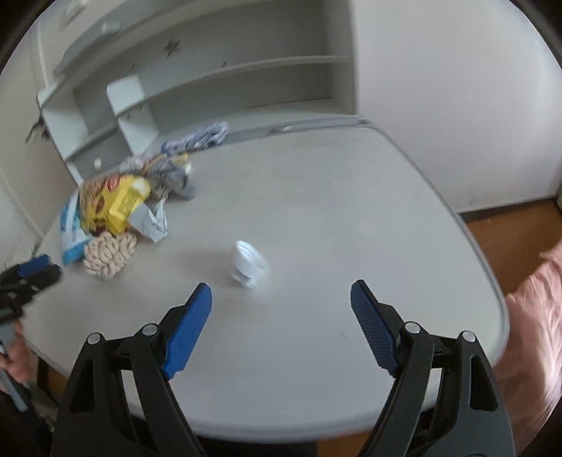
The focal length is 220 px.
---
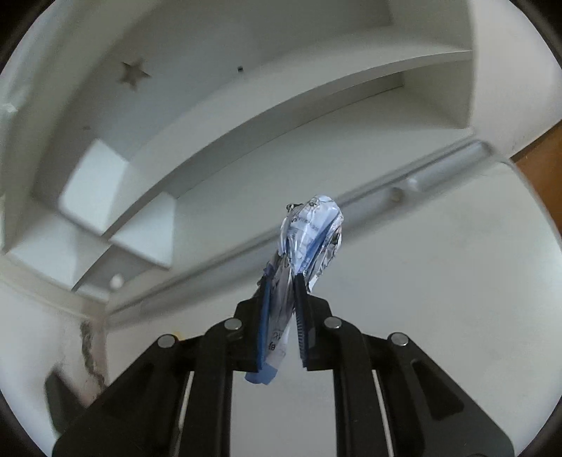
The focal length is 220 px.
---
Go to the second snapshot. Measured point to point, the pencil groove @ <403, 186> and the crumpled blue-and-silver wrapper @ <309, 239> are 15.1cm apart.
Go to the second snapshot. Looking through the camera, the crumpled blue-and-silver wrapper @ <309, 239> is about 14.0cm away.
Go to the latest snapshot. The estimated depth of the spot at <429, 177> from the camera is 20.1cm.
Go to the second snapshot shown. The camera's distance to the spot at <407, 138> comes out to 23.4cm.
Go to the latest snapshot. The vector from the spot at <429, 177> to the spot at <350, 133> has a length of 13.1cm.
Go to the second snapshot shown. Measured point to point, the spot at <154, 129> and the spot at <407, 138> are 35.5cm apart.
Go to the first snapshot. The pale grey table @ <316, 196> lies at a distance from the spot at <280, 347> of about 15.6cm.
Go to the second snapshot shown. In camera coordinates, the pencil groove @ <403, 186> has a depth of 21.2cm.
